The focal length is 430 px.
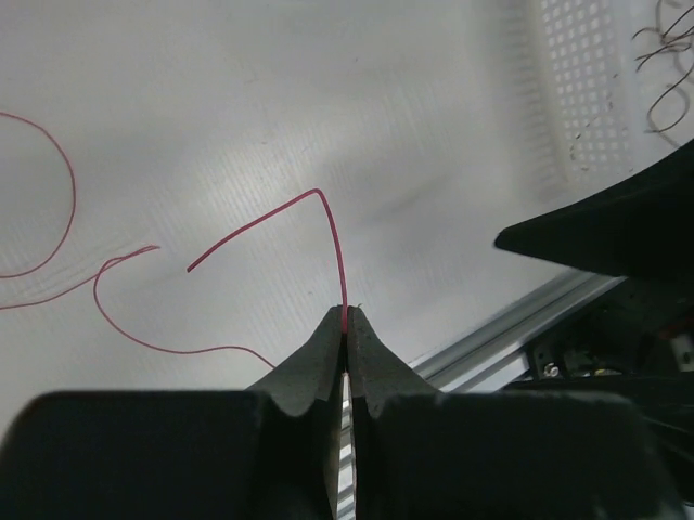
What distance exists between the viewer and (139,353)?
0.304m

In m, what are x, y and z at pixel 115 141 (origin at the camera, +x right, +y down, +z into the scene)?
(-0.155, -0.083, 0.279)

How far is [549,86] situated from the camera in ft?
1.303

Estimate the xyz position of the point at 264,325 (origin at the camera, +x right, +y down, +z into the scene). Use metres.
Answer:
(-0.067, 0.046, 0.335)

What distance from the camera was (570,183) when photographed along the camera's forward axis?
0.428 meters

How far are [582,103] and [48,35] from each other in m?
0.423

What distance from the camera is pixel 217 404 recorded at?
33 millimetres

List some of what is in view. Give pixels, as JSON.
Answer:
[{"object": "cable", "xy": [329, 213]}]

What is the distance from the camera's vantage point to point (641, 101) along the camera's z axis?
0.441 metres

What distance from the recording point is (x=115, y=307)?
0.294m

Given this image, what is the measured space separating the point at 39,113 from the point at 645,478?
0.334m

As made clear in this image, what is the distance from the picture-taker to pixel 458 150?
0.375m

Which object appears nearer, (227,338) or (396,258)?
(227,338)

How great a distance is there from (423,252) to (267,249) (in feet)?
0.454

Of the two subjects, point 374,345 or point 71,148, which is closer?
point 374,345

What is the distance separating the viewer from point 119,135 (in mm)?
279

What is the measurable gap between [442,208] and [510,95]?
0.123 metres

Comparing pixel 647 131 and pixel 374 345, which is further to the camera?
pixel 647 131
